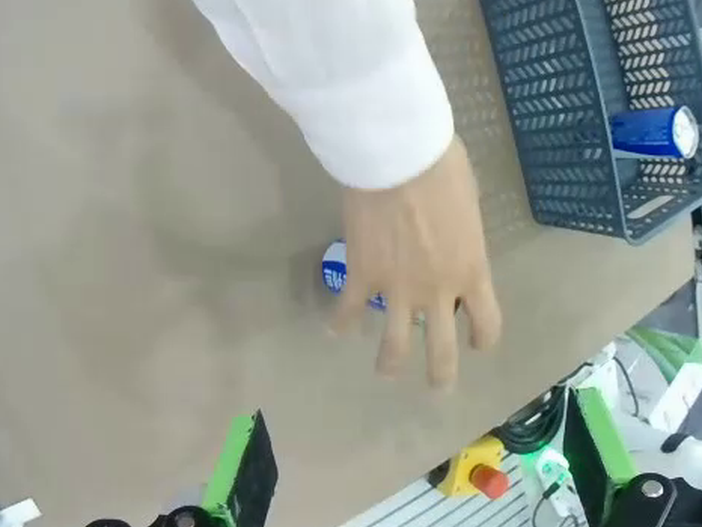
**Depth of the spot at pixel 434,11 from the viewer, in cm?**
37.5 cm

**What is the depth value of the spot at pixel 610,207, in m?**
0.386 m

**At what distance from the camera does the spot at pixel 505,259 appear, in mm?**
432 mm

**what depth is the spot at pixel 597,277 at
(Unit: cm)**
46.5 cm

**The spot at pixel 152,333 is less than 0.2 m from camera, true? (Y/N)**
N

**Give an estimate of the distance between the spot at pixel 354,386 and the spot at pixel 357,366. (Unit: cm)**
1.7 cm

